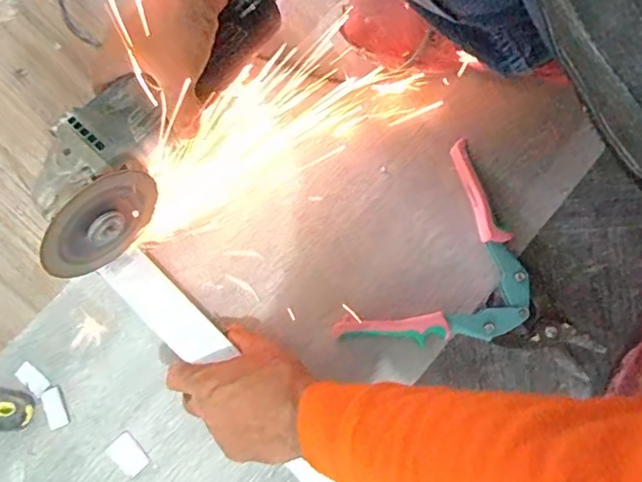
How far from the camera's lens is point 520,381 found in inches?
19.41

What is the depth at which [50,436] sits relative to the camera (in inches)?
19.24

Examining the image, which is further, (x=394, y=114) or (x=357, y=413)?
(x=394, y=114)

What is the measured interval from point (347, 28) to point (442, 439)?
15.97 inches

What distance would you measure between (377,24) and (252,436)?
1.273ft

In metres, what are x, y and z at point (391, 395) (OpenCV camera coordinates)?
(0.041, 0.089, 0.317)

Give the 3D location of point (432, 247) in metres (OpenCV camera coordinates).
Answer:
(0.106, 0.006, 0.525)

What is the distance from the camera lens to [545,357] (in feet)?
1.63

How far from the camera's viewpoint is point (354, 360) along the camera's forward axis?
0.51 metres

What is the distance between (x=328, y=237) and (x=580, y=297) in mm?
240

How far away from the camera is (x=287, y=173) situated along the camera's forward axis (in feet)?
1.66

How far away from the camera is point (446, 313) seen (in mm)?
507

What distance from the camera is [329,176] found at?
536mm

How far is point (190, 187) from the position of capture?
0.47m

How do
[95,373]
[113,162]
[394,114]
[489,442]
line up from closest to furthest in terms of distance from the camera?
[489,442] < [113,162] < [95,373] < [394,114]

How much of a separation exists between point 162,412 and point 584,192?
17.66 inches

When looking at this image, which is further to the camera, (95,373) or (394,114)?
(394,114)

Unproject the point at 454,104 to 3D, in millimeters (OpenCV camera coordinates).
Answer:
(133, -135, 543)

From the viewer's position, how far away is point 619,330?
1.648 feet

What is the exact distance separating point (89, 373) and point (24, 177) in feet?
0.66

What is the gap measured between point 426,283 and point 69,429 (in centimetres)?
34.9

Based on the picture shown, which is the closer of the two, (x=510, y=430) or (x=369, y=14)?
(x=510, y=430)

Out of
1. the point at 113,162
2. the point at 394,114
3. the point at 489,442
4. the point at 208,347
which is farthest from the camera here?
the point at 394,114
